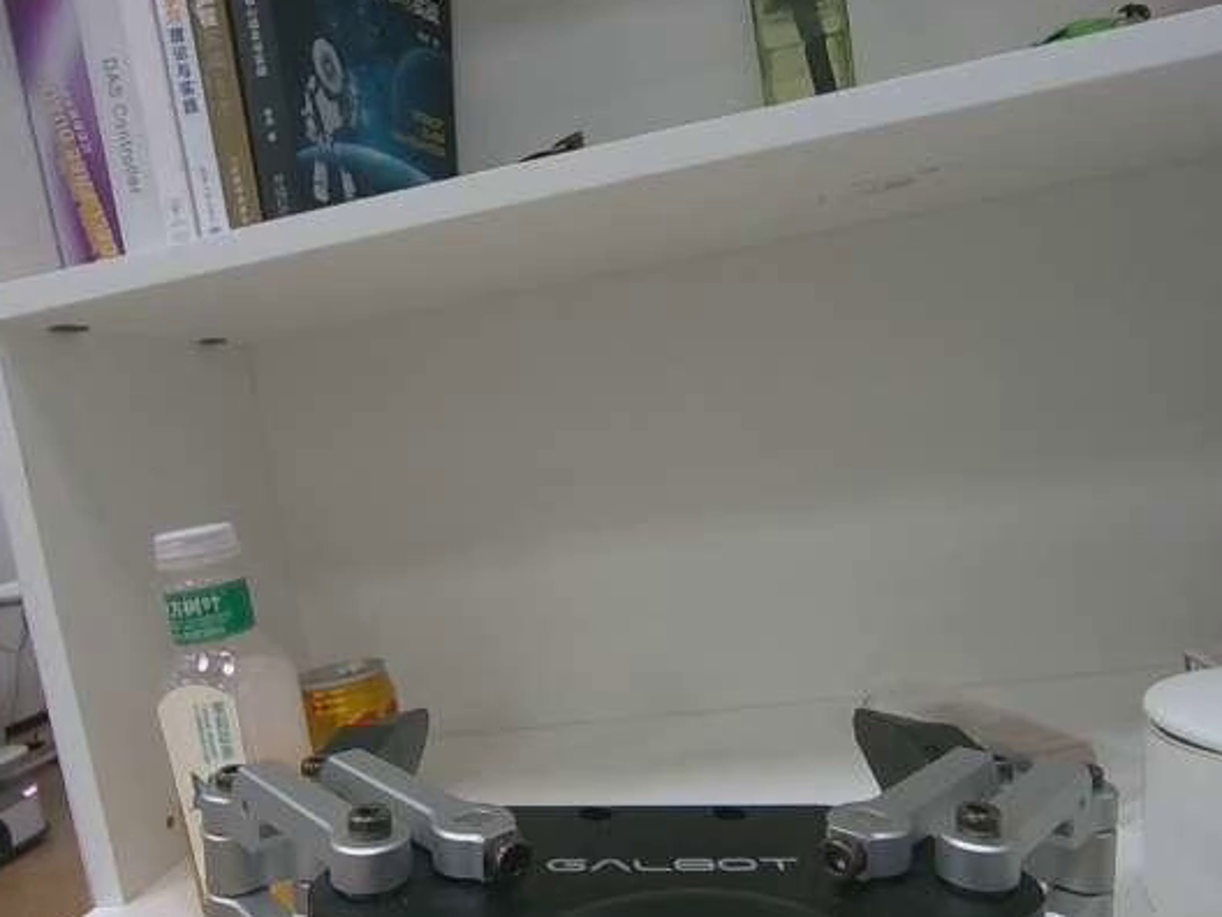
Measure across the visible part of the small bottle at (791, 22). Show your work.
Physical span ≈ 4.6 cm
Endpoints: (756, 27), (848, 16)
Apparent span = √((848 − 756)² + (27 − 16)²) = 93 px
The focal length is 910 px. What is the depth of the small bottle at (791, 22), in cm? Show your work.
Distance from the camera = focal length × physical span / apparent span = 910 × 4.6 / 93 = 45.0 cm
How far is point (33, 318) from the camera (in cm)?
48.0
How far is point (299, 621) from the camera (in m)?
0.722
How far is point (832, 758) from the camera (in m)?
0.550
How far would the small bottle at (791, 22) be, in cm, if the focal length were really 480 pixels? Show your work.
Distance from the camera = focal length × physical span / apparent span = 480 × 4.6 / 93 = 23.7 cm
